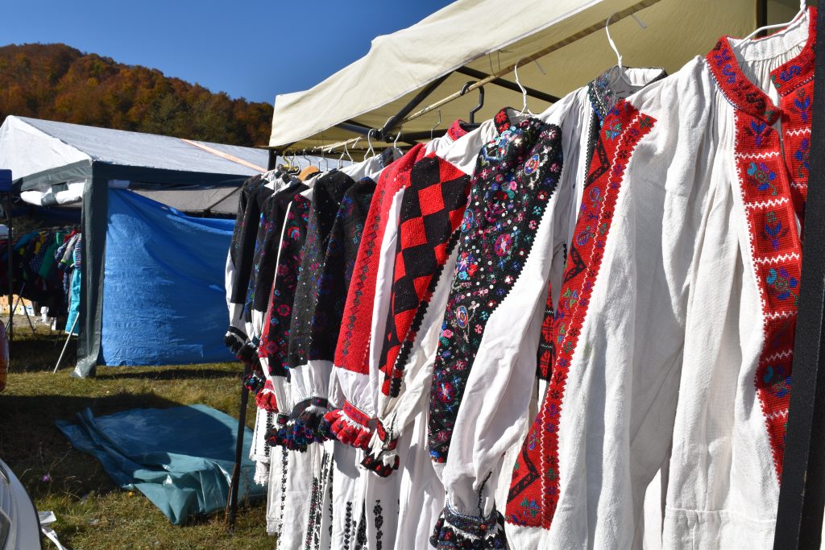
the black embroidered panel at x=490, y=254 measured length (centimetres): 49.6
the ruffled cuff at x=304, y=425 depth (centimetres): 136.7
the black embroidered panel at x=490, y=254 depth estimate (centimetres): 107.4
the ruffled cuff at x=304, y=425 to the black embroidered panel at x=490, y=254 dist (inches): 20.2
